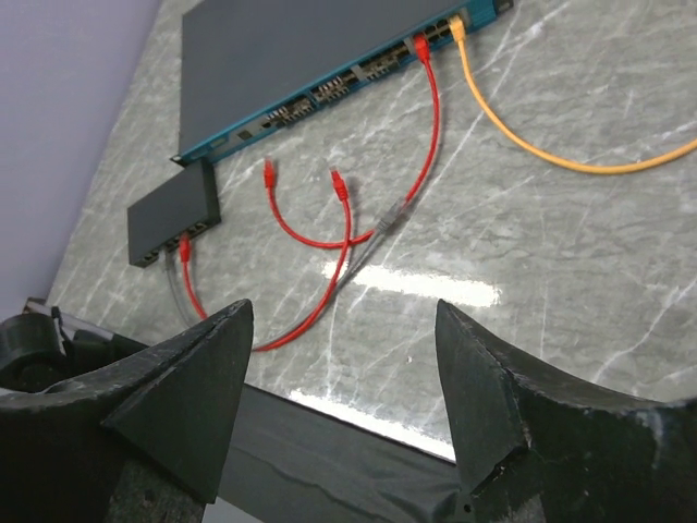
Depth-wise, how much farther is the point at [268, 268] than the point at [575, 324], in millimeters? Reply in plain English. It's 172 millimetres deeper.
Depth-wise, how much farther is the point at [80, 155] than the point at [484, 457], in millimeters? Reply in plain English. It's 716 millimetres deeper.
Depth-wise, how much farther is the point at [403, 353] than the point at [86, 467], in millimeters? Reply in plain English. It's 348 millimetres deeper.
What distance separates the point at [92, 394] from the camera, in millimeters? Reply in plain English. It's roughly 68 millimetres from the lens.
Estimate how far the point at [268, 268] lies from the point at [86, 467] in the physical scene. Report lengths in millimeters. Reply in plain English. Roughly 464 millimetres in a straight line.
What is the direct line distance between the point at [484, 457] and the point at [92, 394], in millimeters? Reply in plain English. 76 millimetres
